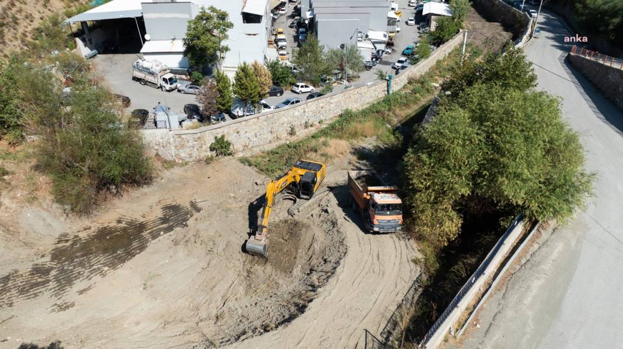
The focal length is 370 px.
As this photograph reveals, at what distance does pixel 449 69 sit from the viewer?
42.7 m

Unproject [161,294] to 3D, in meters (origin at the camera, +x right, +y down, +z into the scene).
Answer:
(-6.80, 5.44, 16.89)

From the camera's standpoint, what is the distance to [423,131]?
18859 mm

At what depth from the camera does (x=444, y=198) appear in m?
17.7

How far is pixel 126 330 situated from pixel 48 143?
12.3 meters

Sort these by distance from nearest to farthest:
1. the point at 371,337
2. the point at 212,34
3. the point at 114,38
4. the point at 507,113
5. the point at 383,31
the point at 371,337
the point at 507,113
the point at 212,34
the point at 114,38
the point at 383,31

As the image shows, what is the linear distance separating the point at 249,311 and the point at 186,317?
269 centimetres

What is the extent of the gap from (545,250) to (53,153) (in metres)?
25.5

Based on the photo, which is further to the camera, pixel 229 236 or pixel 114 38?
pixel 114 38

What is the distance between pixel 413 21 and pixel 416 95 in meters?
30.0

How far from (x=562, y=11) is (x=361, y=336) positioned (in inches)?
2529

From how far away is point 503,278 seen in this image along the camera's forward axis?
1528 centimetres

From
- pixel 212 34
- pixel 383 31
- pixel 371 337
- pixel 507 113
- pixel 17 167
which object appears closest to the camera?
pixel 371 337

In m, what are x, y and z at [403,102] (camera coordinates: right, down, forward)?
(8.89, -6.95, 36.12)

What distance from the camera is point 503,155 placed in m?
16.8

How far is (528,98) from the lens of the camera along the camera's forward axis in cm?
1862

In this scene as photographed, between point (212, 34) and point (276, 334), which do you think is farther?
point (212, 34)

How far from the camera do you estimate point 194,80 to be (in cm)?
3562

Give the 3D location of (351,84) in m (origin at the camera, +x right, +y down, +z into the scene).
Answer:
(4.26, -9.65, 39.81)

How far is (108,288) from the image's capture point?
1698 centimetres

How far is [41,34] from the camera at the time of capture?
128ft

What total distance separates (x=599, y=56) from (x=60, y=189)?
48.4 meters

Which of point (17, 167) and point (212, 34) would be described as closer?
point (17, 167)
